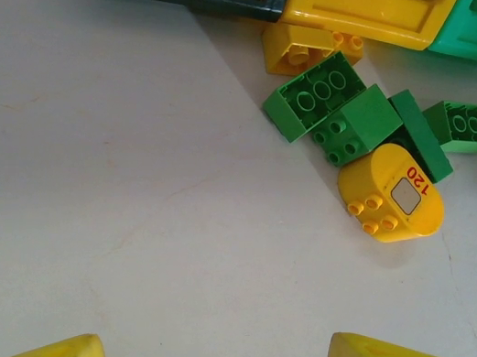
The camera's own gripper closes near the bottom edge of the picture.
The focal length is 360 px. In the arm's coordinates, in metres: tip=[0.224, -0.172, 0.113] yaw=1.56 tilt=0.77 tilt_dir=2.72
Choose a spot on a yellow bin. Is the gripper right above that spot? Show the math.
Yellow bin: at (356, 17)
Going straight down, the gripper lands at: (147, 330)
Gap right in the picture ≈ 0.121 m
Gap up in the picture ≈ 0.191 m
Picture right, in the arm's axes = (cos(yaw), sin(yaw)) = (cos(1.56), sin(1.56)) = (0.011, 1.000)
Picture up, in the arm's axes = (-sin(yaw), cos(yaw)) = (-1.000, 0.011)
Move = gap right * picture right + gap up * picture up = 0.121 * (0.011, 1.000) + 0.191 * (-1.000, 0.011) = (-0.190, 0.123) m
New position = tip + move = (0.224, -0.172) + (-0.190, 0.123) = (0.034, -0.049) m
Distance to move = sqrt((-0.190)^2 + 0.123^2) = 0.226 m
Lined up (within 0.02 m)? 0.226 >= 0.02, so no
